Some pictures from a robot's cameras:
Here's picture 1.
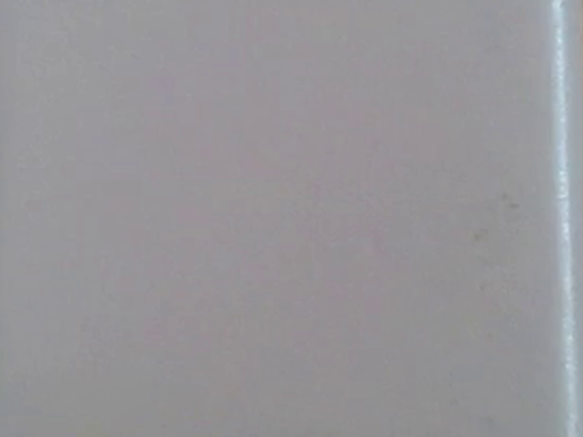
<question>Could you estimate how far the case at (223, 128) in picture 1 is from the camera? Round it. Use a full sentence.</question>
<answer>The camera sees the case at (223, 128) in picture 1 at a depth of 8 cm.</answer>
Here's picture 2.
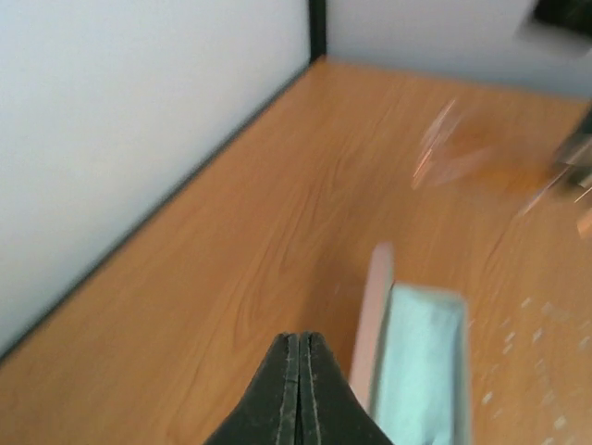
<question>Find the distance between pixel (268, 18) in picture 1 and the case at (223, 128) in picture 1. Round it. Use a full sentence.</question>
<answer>The direct distance between pixel (268, 18) in picture 1 and the case at (223, 128) in picture 1 works out to 1 cm.</answer>
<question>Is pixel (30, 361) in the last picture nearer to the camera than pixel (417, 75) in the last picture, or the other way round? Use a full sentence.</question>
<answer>From the camera's viewpoint, the closer of pixel (417, 75) in the last picture and pixel (30, 361) in the last picture is pixel (30, 361) in the last picture.</answer>
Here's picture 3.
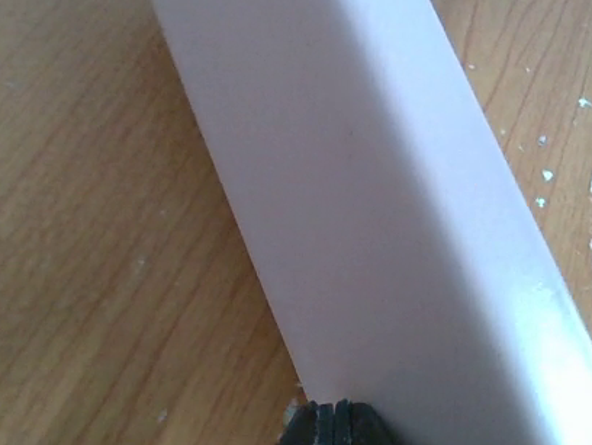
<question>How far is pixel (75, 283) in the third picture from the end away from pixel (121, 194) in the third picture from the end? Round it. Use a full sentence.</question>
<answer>The distance separating pixel (75, 283) in the third picture from the end and pixel (121, 194) in the third picture from the end is roughly 1 cm.</answer>
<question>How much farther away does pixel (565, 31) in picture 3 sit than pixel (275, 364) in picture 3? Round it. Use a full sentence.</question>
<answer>The difference in camera distance, pixel (565, 31) in picture 3 minus pixel (275, 364) in picture 3, is 9 cm.</answer>
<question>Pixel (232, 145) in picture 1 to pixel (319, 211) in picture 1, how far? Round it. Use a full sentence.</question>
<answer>Pixel (232, 145) in picture 1 and pixel (319, 211) in picture 1 are 1 cm apart.</answer>
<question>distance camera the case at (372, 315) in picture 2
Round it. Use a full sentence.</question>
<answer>The camera is separated from the case at (372, 315) in picture 2 by 27 cm.</answer>
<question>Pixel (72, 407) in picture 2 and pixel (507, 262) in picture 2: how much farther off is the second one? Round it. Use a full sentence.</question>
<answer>The camera's distance to pixel (507, 262) in picture 2 is greater than its distance to pixel (72, 407) in picture 2 by 6 cm.</answer>
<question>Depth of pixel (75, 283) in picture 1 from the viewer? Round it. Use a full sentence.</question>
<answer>Pixel (75, 283) in picture 1 lies at roughly 8 cm from the camera.</answer>
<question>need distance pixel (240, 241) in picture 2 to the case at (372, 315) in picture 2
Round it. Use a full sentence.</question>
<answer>Pixel (240, 241) in picture 2 and the case at (372, 315) in picture 2 sit about 21 cm from each other.</answer>
